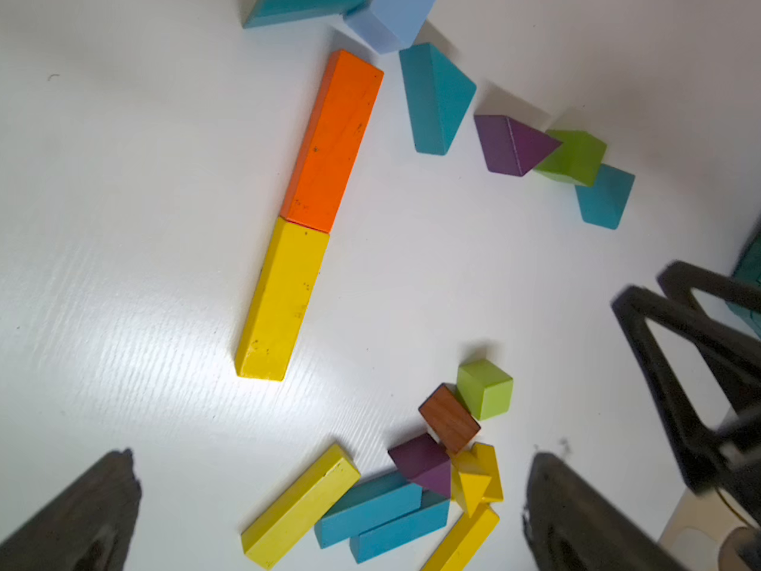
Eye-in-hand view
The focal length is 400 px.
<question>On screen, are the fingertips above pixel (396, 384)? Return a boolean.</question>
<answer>false</answer>
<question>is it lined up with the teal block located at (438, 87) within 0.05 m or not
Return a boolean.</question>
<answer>false</answer>
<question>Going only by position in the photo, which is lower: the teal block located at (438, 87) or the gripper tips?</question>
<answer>the gripper tips</answer>
